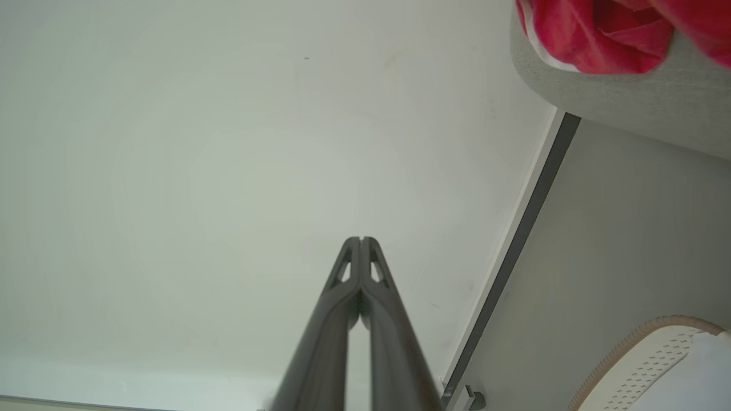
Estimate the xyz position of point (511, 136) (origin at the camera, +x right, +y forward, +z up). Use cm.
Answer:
(31.7, 60.0, 20.0)

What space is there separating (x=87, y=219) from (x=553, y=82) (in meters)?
0.953

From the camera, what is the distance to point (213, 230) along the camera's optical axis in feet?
2.249

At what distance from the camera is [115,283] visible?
75.1 cm

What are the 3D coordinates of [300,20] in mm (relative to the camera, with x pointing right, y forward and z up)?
(-114, 479, 365)

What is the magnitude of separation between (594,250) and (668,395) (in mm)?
275

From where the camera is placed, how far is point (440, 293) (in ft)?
2.711

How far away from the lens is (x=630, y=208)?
0.475 m

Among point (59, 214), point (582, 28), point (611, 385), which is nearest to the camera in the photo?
point (582, 28)

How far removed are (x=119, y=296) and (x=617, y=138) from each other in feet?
4.156

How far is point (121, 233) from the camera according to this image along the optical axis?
26.56 inches

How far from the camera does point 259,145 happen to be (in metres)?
0.587

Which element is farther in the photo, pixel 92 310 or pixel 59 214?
pixel 92 310

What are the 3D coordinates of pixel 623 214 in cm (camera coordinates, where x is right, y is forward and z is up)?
(46.9, 49.0, 2.5)

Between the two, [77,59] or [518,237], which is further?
[518,237]

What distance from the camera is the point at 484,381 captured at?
87.9 cm

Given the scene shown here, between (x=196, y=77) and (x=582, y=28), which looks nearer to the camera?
(x=582, y=28)

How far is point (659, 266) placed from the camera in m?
0.424

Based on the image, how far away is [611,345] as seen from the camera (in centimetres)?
49.3

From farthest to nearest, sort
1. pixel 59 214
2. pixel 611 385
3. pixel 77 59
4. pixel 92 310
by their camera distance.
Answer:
pixel 92 310, pixel 59 214, pixel 77 59, pixel 611 385

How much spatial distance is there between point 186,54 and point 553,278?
2.947 feet

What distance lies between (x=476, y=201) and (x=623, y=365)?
41.4 cm

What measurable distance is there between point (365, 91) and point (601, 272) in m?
0.579
